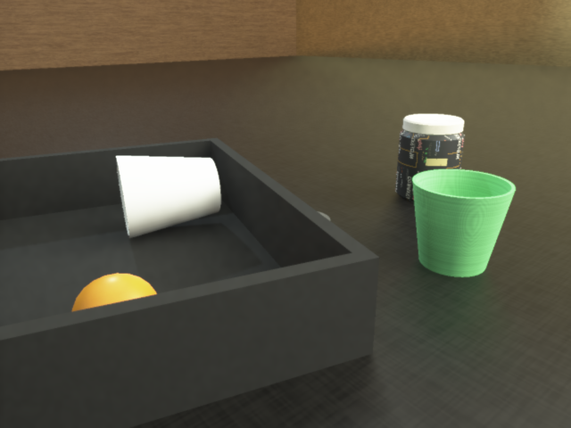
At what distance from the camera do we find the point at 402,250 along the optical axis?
0.472 metres

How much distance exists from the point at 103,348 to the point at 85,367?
1.4 cm

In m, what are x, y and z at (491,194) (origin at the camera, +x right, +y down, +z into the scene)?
(0.196, -0.018, 0.437)

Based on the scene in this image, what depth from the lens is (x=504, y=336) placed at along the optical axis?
33.6 cm

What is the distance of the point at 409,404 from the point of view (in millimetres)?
276

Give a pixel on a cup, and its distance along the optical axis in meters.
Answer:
(459, 220), 0.390 meters

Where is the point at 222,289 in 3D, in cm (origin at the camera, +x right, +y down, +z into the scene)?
(-3.5, 4.2, 25.8)

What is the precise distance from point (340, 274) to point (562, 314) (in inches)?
8.02

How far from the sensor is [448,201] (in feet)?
1.266

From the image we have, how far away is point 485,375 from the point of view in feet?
0.979

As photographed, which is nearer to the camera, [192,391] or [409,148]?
[192,391]

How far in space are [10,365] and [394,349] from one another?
9.23 inches

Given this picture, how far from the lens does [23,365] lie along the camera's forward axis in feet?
0.741

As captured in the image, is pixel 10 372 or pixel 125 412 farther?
pixel 125 412

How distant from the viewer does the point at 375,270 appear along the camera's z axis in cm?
29.5

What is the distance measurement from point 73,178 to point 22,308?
0.777ft

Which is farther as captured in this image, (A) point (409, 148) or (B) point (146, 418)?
(A) point (409, 148)

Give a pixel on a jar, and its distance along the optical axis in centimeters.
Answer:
(427, 148), 56.4 centimeters

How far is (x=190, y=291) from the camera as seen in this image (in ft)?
0.843
